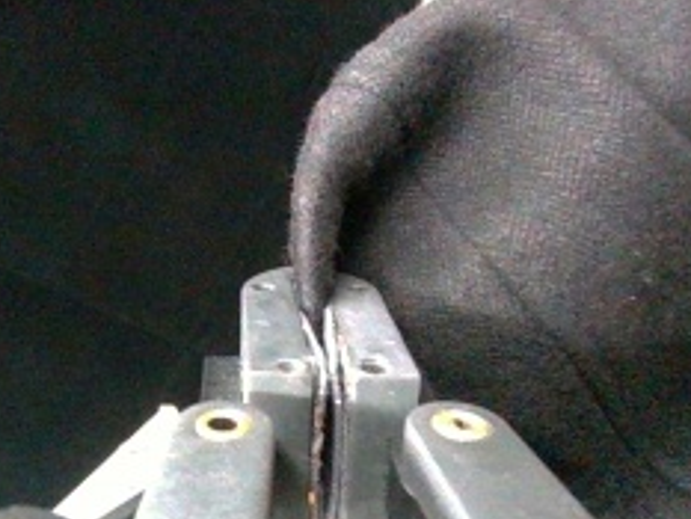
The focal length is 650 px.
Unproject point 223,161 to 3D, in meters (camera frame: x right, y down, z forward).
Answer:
(-0.249, -0.198, 1.293)

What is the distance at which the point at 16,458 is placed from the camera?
1187 millimetres

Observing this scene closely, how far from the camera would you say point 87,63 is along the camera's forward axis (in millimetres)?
1086

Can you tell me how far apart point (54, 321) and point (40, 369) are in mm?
100

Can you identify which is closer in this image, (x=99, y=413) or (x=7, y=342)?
(x=7, y=342)

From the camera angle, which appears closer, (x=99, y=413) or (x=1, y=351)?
(x=1, y=351)

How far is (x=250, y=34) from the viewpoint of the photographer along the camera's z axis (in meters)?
1.261

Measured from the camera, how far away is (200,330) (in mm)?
1350

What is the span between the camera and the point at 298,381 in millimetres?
83

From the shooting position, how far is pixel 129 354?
1.270 m

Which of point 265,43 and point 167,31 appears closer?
point 167,31

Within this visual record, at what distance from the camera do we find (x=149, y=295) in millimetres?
1264

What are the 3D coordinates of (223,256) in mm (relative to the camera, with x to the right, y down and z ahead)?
(-259, -6, 1344)

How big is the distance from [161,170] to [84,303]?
300mm

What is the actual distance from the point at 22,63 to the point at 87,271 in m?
0.388

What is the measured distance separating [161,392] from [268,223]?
0.431 metres

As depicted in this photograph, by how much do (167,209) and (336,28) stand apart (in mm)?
525

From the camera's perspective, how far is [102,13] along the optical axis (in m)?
1.083

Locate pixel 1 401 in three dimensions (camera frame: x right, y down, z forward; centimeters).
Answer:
(-65.8, 27.3, 114.1)

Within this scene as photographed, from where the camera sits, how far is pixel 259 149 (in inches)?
52.50

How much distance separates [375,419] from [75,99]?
1.156 metres
